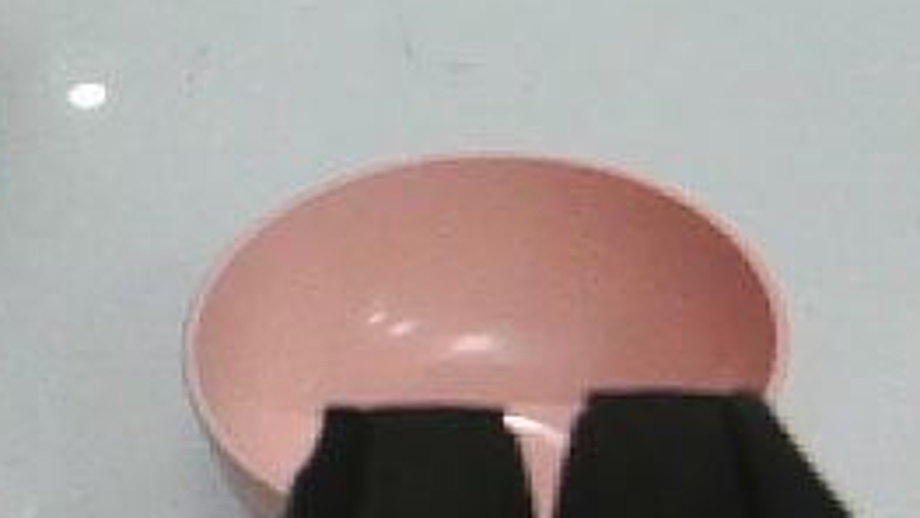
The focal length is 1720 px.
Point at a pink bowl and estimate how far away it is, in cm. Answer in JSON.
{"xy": [519, 288], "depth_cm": 43.8}
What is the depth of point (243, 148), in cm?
54.9
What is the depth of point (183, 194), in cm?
52.8
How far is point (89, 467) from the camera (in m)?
0.43
